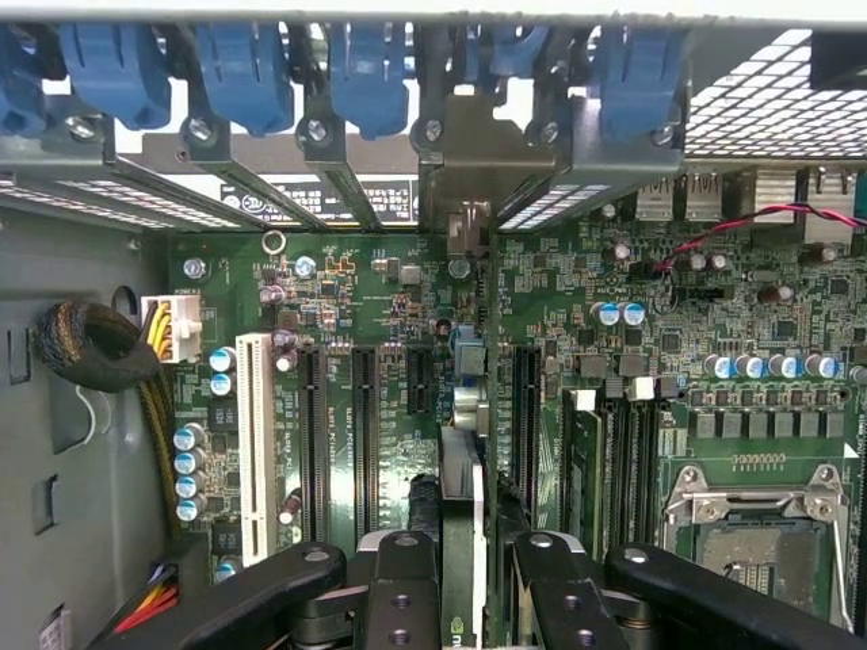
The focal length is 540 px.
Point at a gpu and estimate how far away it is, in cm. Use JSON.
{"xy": [461, 503], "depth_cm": 12.1}
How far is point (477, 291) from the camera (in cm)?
20.4
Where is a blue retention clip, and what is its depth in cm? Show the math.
Position in the image: (367, 69)
Edge pixels: (329, 81), (402, 79)
Size in the image = √((402 - 329)² + (81 - 79)²) = 73 px
Actual size ≈ 1.1 cm
Depth = focal length × actual size / size in the image = 540 × 1.1 / 73 = 8.1 cm
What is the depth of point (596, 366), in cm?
20.4
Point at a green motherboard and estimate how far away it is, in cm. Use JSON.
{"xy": [569, 299], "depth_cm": 20.5}
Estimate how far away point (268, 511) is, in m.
0.20
